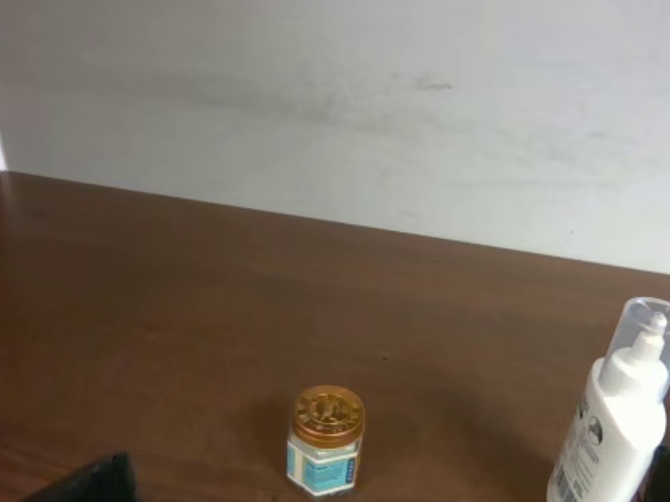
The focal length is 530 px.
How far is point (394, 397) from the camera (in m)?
0.375
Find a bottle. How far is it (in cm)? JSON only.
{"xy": [615, 435], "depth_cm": 23.1}
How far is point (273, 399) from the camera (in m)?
0.358
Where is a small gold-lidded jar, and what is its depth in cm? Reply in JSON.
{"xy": [328, 414], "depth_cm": 27.8}
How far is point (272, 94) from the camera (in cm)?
58.8
